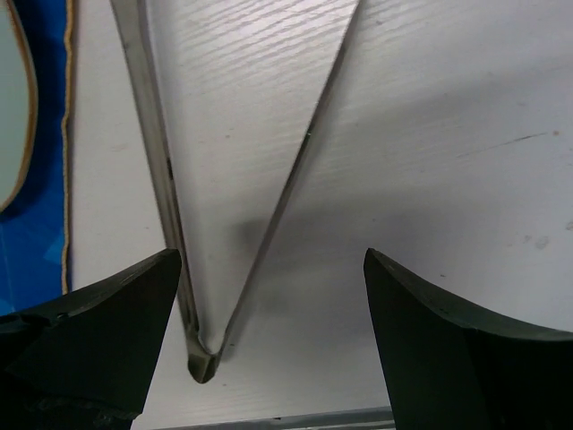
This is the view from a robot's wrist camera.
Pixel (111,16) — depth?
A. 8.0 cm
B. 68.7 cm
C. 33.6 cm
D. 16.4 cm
D.

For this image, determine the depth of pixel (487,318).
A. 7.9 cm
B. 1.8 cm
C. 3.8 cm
A.

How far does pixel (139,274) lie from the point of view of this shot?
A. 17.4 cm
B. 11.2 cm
B.

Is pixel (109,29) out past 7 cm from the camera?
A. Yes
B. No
A.

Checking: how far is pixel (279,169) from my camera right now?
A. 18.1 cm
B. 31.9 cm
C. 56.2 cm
A.

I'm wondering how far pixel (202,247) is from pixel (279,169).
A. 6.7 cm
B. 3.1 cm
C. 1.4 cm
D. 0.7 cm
A.

